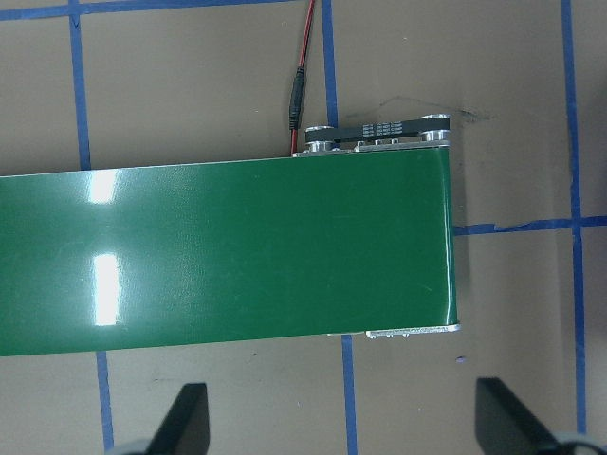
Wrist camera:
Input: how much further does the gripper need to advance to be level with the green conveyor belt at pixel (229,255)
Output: approximately 21.2cm
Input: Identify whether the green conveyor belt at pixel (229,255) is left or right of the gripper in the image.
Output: left
